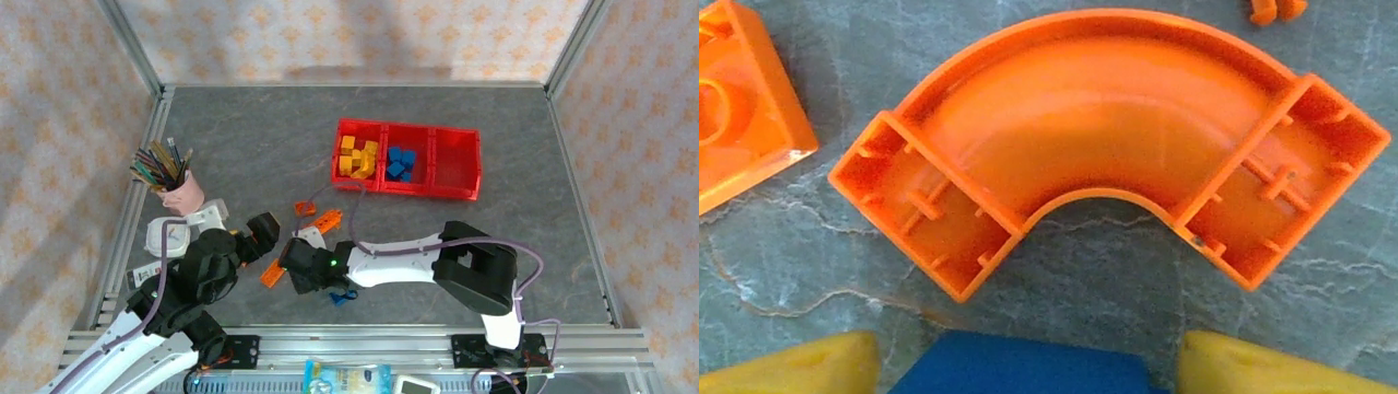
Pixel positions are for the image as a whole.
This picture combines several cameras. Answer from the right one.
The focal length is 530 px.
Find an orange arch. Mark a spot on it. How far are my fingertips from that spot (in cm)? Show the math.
Where the fingertips would meet: pixel (1029, 357), depth ≈ 9.3 cm
Orange arch: pixel (1110, 128), depth ≈ 8.9 cm
Ahead = object depth − fingertip depth = 8.9 − 9.3 = -0.4 cm
Right of the fingertips ≈ 1.4 cm
Down from the fingertips ≈ -4.0 cm
Distance = √(ahead² + right² + down²) = √((-0.4)² + 1.4² + (-4.0)²) = 4.3 cm
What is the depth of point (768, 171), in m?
0.101
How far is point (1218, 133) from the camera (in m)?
0.085
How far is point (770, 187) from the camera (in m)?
0.111
